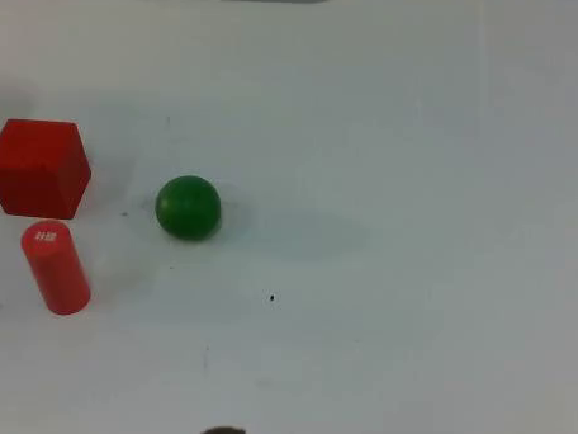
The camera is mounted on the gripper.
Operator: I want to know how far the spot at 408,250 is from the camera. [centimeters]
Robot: 51.6cm
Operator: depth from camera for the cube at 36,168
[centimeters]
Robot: 50.7cm
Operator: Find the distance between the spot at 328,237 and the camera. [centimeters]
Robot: 52.5cm
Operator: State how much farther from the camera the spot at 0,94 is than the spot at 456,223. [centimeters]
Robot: 11.0cm
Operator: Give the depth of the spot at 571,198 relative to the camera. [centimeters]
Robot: 54.7cm
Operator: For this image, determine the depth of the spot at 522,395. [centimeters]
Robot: 43.7cm
